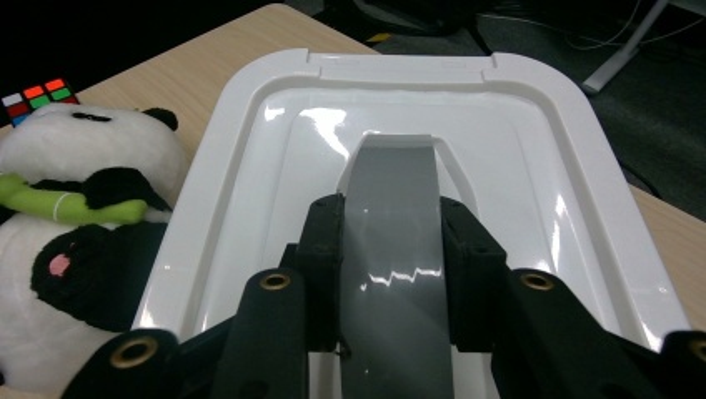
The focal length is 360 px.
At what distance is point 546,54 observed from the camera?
1.619 meters

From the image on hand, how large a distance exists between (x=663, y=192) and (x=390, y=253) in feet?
5.009

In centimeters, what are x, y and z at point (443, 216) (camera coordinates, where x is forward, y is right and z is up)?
(9.2, 2.3, -0.5)

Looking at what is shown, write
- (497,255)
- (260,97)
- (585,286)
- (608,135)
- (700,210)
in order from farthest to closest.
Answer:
(608,135)
(700,210)
(260,97)
(585,286)
(497,255)

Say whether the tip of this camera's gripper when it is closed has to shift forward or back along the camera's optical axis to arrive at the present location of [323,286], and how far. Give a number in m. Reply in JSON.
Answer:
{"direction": "back", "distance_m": 0.036}

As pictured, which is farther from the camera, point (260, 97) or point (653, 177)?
point (653, 177)

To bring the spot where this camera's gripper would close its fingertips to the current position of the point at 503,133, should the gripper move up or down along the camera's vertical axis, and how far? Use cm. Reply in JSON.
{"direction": "up", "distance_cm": 3.8}

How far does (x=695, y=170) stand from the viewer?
4.147ft

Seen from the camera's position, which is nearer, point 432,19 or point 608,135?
point 608,135

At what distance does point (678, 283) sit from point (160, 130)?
0.468 meters

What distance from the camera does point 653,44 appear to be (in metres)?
1.701

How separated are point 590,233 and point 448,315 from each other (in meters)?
0.089

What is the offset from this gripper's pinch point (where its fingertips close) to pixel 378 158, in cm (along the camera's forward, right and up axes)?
(0.5, 0.0, 2.0)

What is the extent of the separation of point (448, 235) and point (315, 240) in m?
0.031

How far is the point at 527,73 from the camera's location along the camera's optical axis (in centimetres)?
18.6

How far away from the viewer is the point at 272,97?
0.188m

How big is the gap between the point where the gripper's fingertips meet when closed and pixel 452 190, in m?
0.060

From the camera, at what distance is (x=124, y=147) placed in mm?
264

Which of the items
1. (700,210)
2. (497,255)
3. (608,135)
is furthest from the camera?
(608,135)

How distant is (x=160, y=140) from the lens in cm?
29.0

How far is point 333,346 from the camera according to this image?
3.12 inches

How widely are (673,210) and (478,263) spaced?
423 millimetres

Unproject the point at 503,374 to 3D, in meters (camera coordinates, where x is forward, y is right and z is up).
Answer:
(0.072, 0.030, -0.035)

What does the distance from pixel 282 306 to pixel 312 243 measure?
0.73 inches

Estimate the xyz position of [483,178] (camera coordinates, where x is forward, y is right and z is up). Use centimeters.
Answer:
(16.4, 6.0, 0.9)

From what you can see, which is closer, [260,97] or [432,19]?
[260,97]

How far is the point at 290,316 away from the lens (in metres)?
0.061
